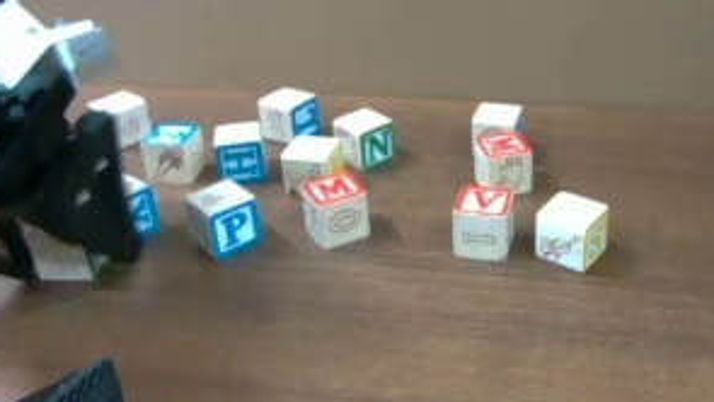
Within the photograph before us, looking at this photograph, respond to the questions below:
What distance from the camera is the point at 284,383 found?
378mm

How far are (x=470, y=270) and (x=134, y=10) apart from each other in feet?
1.293

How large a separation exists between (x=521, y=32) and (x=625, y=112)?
0.335 ft

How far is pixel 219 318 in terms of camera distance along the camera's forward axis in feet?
1.388

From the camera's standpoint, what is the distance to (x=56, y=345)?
0.420 meters

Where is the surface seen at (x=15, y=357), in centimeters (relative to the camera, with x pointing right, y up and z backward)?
(-15.8, -7.3, -41.6)

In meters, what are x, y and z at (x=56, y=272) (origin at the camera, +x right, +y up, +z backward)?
(-0.159, -0.037, -0.466)

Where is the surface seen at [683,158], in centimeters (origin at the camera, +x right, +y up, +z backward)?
(22.6, 2.8, -51.5)

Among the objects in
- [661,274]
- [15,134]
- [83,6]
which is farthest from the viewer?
[83,6]

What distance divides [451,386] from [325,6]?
1.183ft

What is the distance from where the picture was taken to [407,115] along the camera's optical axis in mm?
611

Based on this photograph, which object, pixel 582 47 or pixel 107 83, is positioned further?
pixel 107 83

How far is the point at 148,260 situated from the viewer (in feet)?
1.563

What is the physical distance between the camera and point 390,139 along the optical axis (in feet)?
1.781

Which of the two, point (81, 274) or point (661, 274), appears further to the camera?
point (81, 274)

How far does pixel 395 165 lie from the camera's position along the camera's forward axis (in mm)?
542

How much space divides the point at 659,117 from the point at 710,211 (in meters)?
0.138

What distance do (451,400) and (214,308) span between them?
14.0 cm

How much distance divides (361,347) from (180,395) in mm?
83

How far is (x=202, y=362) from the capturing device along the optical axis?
396mm

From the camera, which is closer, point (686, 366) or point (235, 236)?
point (686, 366)

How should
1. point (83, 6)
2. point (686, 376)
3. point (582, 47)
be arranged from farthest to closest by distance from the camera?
point (83, 6), point (582, 47), point (686, 376)

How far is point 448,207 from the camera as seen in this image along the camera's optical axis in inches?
19.38
